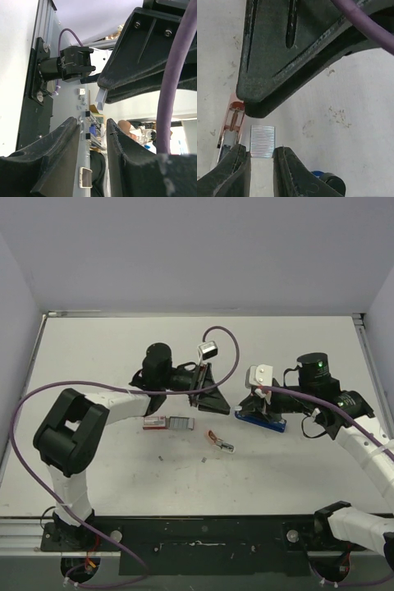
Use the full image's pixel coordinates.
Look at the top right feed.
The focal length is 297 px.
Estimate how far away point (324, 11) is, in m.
0.153
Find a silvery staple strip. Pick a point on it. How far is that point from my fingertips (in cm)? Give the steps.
Where the fingertips would meet: pixel (261, 153), depth: about 14.9 cm
Silvery staple strip: pixel (262, 137), depth: about 14.8 cm
Ahead = object depth - fingertip depth = 14.8 - 14.9 = -0.1 cm
Right of the fingertips: about 0.0 cm
Down from the fingertips: about -0.8 cm
Total distance = sqrt(ahead^2 + right^2 + down^2) = sqrt((-0.1)^2 + 0.0^2 + (-0.8)^2) = 0.8 cm
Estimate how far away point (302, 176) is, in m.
0.100
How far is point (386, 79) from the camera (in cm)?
43.6
